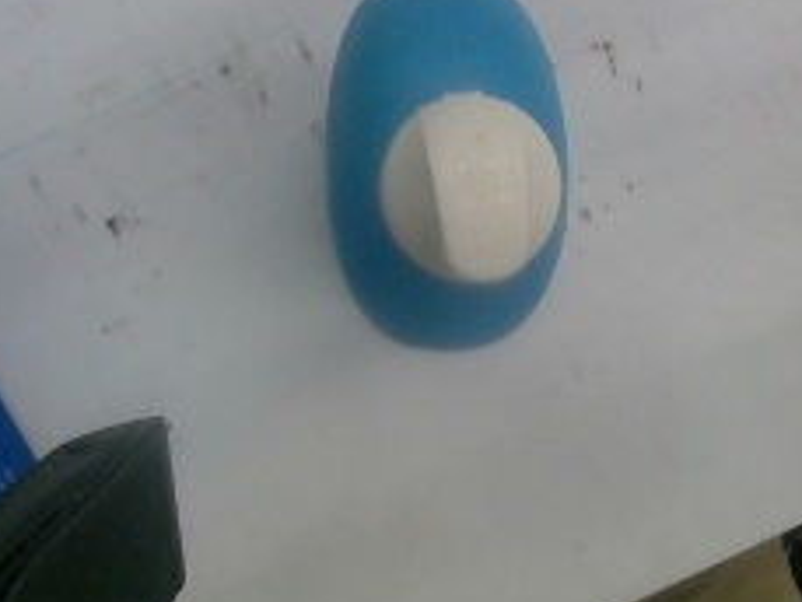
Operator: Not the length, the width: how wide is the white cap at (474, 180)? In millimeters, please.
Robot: 32 mm
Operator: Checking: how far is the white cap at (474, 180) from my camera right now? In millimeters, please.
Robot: 129 mm
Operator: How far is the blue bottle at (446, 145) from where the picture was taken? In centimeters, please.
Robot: 13.0 cm
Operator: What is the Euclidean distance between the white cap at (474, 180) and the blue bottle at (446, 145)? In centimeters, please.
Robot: 0.8 cm
